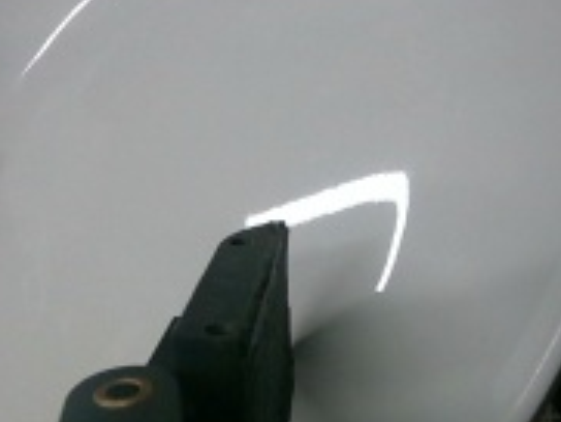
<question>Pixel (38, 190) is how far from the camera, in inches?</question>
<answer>The depth is 7.3 in.</answer>
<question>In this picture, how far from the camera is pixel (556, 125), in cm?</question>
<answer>About 8.7 cm from the camera.</answer>
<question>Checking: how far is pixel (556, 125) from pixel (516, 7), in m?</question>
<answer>Somewhere around 0.024 m.</answer>
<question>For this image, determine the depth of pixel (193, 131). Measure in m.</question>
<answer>Pixel (193, 131) sits about 0.165 m away.</answer>
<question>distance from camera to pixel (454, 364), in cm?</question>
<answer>The depth is 8.3 cm.</answer>
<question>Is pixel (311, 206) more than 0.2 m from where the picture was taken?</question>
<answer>no</answer>
